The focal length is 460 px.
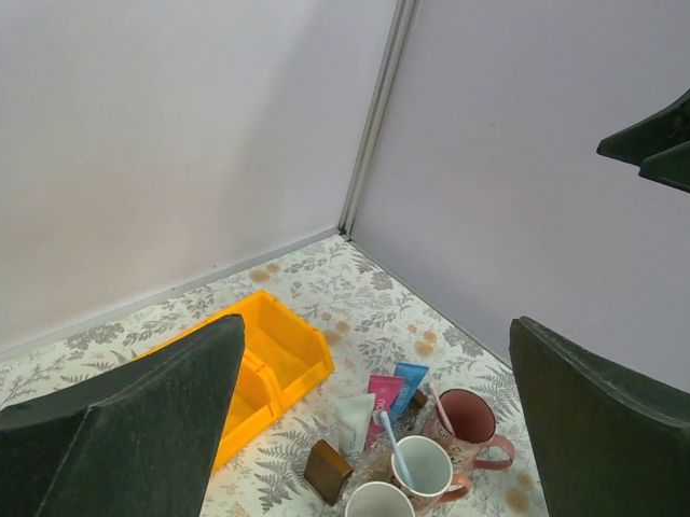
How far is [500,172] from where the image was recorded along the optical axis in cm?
86.8

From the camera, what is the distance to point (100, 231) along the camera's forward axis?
714 mm

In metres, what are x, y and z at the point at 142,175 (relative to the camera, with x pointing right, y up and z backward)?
(-0.297, 0.124, -0.712)

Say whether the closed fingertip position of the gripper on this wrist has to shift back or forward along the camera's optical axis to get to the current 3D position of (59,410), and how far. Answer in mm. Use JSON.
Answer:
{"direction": "back", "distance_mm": 72}

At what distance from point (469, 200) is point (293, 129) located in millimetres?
375

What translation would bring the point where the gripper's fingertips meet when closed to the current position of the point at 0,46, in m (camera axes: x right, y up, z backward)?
(-0.367, 0.240, -0.363)

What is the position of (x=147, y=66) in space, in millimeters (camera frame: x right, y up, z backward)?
(-256, 251, -626)

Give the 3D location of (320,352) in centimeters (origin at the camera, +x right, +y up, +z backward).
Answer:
(-3.8, -15.5, -76.5)

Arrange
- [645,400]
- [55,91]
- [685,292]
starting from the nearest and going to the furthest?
[645,400] < [55,91] < [685,292]

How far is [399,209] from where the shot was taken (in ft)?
3.490

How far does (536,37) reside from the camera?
2.474 ft

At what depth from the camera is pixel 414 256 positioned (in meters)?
1.075

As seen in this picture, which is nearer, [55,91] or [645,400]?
[645,400]

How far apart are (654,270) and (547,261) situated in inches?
7.21

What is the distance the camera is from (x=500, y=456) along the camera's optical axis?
0.730 m

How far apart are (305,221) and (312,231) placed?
0.154ft

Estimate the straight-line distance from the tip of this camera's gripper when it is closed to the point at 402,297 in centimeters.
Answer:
86.3

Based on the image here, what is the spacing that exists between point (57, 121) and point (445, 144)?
2.145 feet

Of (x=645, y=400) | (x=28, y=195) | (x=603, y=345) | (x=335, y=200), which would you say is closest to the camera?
(x=645, y=400)

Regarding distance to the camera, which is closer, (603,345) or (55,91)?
(55,91)

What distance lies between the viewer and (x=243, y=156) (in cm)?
83.0

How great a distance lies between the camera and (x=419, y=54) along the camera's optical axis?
913mm

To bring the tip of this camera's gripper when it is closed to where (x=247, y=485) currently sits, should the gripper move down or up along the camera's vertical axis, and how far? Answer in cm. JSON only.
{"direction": "down", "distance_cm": 28.1}

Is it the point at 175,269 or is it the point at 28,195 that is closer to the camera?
the point at 28,195

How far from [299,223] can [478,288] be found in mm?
421

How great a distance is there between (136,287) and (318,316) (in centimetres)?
32.3

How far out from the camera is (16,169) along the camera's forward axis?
1.927ft
